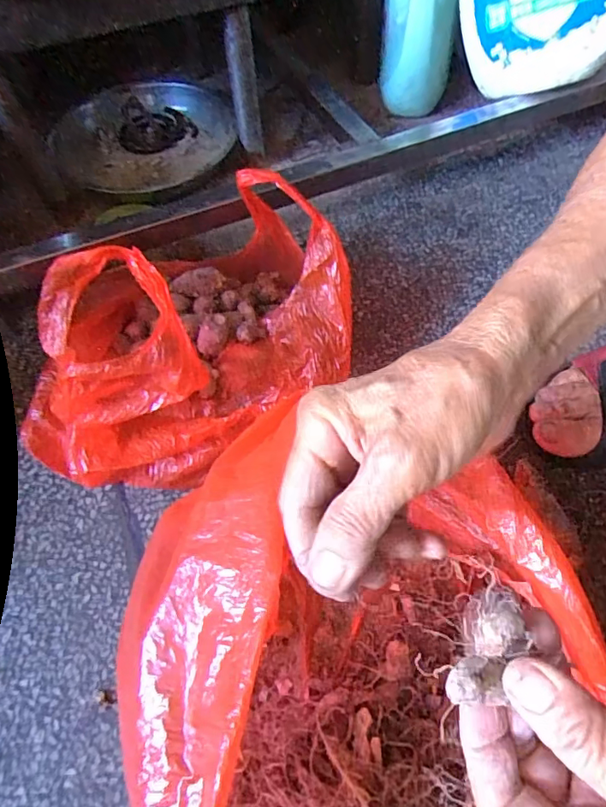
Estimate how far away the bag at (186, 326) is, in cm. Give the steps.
Opposite edges: (37, 328), (352, 328)
Real span ≈ 22.8 cm
Span in the image = 352 − 37 = 315 px
Focal length ≈ 500 px
Depth = focal length × real span / span in the image = 500 × 22.8 / 315 = 36.2 cm
